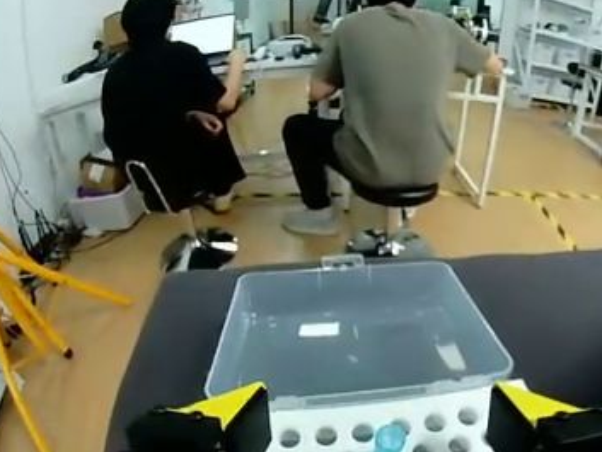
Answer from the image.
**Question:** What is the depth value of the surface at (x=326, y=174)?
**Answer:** Estimated at 151.8 centimetres.

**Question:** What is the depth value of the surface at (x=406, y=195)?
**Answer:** Estimated at 115.8 centimetres.

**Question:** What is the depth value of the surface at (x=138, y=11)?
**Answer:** Estimated at 98.5 centimetres.

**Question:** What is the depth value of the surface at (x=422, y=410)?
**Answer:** Estimated at 11.3 centimetres.

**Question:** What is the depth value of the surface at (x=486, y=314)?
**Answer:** Estimated at 22.3 centimetres.

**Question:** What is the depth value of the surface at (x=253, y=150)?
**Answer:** Estimated at 259.6 centimetres.

